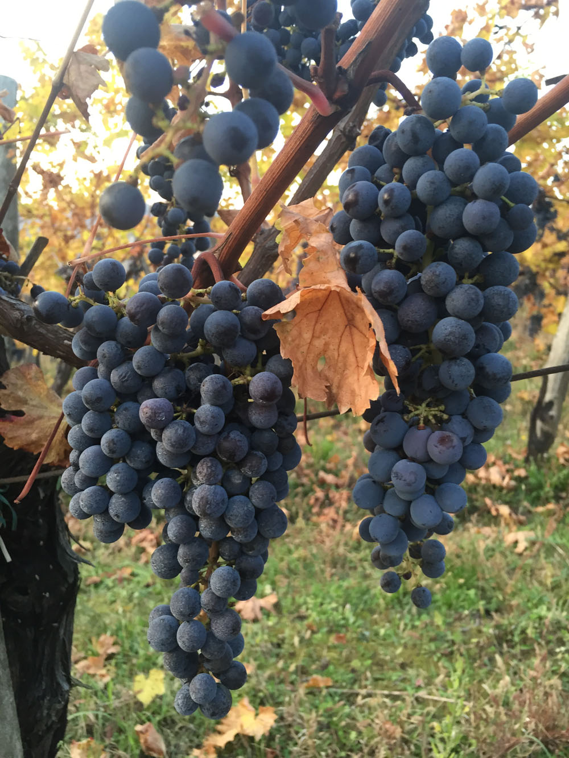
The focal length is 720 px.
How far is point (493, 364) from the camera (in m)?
0.272
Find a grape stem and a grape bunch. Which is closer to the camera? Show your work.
Grape stem: at (40, 461), depth ≈ 31.8 cm
Grape bunch: at (436, 296), depth ≈ 26.1 cm
Depths: 26.1 < 31.8
Closer: grape bunch
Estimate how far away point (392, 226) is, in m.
0.258
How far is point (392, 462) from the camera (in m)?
0.281
